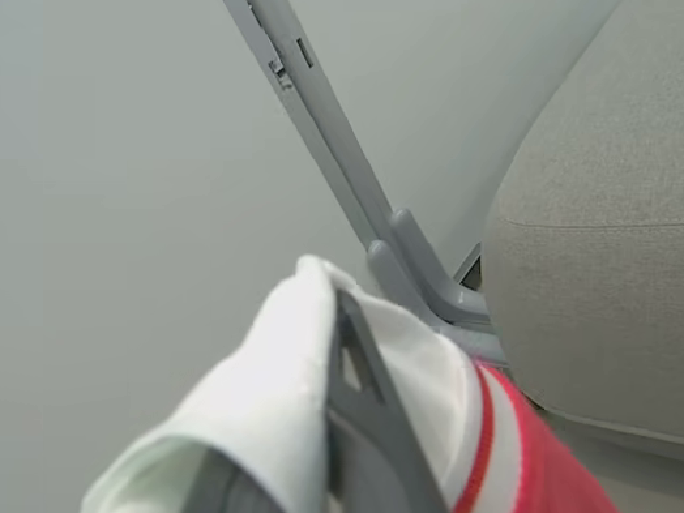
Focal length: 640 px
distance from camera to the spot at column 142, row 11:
24 in
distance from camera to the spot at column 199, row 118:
26 in
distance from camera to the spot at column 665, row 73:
23 in
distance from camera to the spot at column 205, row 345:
26 in
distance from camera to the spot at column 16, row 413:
21 in
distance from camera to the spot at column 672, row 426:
22 in
